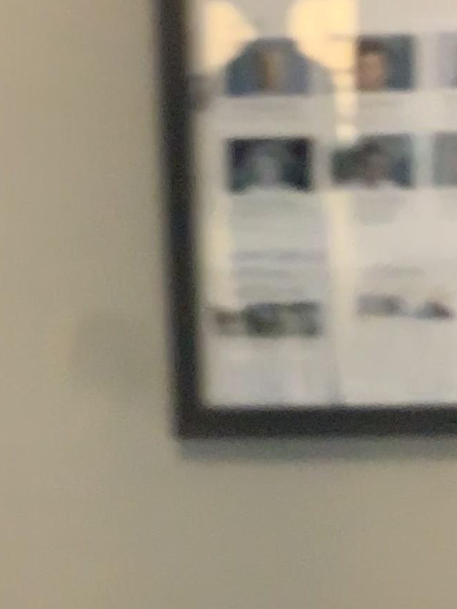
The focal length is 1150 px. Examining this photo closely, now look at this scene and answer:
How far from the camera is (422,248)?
181cm

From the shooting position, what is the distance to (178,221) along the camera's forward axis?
185cm

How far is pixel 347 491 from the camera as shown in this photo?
1.92 metres

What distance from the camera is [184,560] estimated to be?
1979 mm

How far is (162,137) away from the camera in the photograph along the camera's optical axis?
183 cm

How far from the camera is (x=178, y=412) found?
190 centimetres

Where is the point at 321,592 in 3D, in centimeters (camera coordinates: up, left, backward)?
(-50, -16, -197)

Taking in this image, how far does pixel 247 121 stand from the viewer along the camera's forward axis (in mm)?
1789

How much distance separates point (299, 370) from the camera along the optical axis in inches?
73.7

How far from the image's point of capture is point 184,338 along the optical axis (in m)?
1.88
